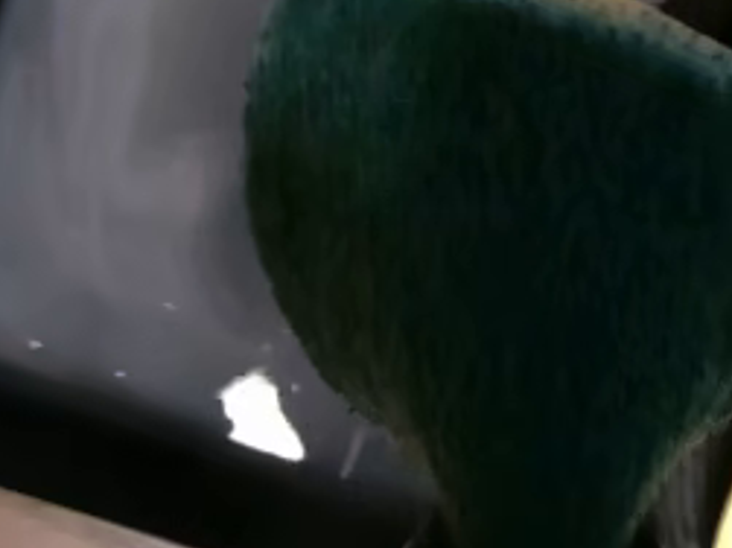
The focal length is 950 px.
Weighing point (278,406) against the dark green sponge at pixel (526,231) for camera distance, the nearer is the dark green sponge at pixel (526,231).
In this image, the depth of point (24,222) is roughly twenty-nine centimetres.
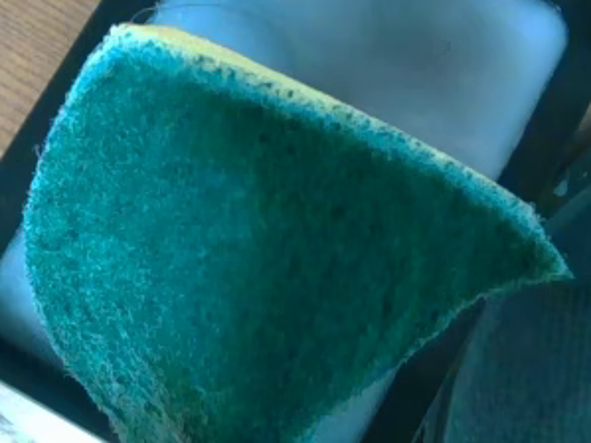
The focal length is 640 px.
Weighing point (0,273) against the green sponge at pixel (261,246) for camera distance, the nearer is the green sponge at pixel (261,246).
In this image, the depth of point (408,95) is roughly thirty centimetres.
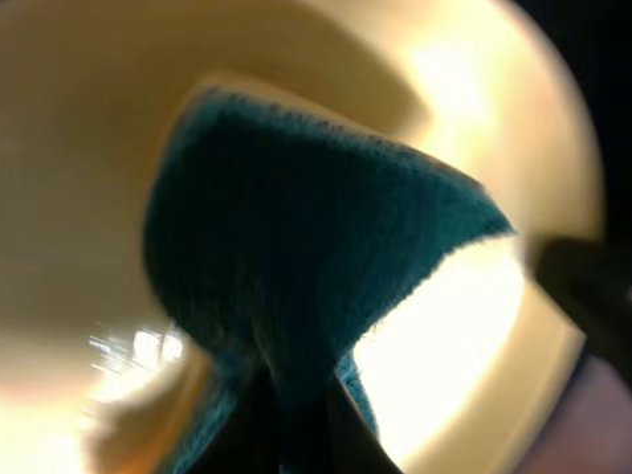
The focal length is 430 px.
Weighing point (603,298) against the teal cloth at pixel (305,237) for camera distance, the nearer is the teal cloth at pixel (305,237).
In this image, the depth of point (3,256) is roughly nine centimetres.
